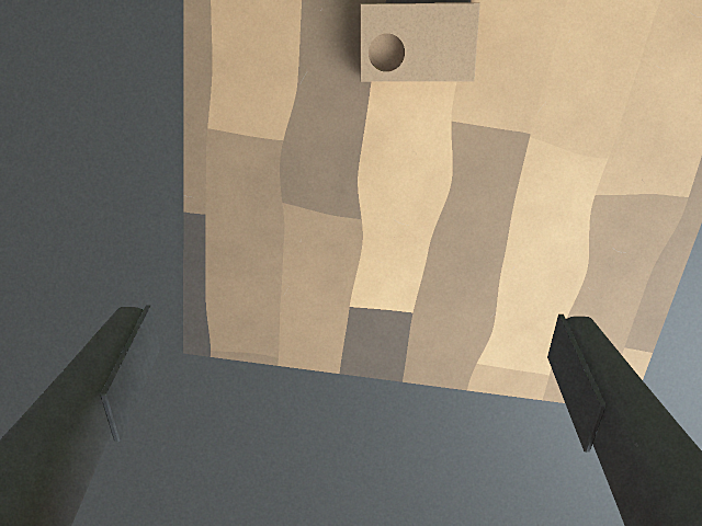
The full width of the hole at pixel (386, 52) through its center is 2.2 cm.
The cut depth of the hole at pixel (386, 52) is 1.1 cm.
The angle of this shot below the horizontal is 67°.
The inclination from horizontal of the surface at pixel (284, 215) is 0°.
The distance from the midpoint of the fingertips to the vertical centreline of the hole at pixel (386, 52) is 3.3 cm.
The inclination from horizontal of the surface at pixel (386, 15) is 0°.
